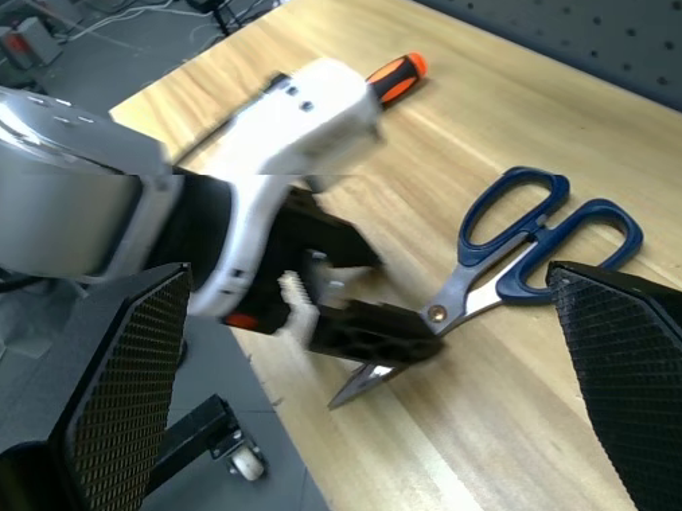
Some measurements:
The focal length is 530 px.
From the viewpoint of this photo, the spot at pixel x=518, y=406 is 0.252 m away.
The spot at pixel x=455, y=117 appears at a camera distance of 0.379 m.
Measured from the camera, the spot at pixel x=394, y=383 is 0.276 m away.
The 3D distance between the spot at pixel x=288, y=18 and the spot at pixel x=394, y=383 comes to 0.425 m.
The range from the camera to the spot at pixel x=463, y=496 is 0.238 m.
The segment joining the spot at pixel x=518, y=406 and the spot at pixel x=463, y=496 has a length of 0.048 m.
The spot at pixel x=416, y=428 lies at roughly 0.260 m from the camera.
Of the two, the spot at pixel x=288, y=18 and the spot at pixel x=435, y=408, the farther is the spot at pixel x=288, y=18.
